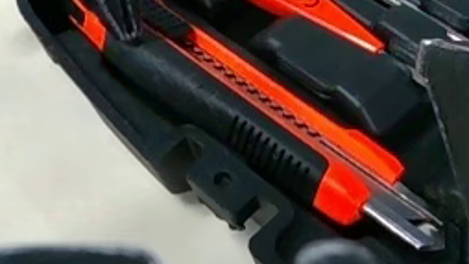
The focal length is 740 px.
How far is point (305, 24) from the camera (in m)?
0.234
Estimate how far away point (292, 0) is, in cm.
24.1
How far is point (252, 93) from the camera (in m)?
0.219
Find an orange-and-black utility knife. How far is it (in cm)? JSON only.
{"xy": [207, 85], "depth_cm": 22.1}
